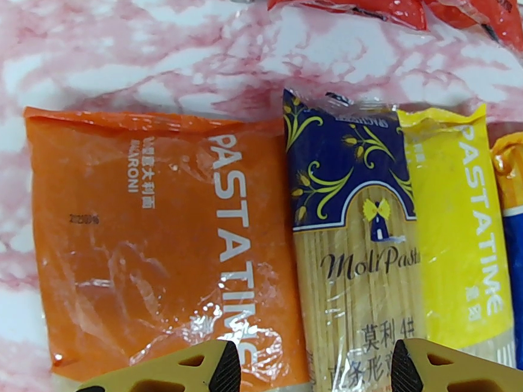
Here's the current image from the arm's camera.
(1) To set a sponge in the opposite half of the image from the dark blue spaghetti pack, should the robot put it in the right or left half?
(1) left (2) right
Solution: 1
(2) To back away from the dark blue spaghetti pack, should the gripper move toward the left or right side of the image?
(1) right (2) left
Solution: 2
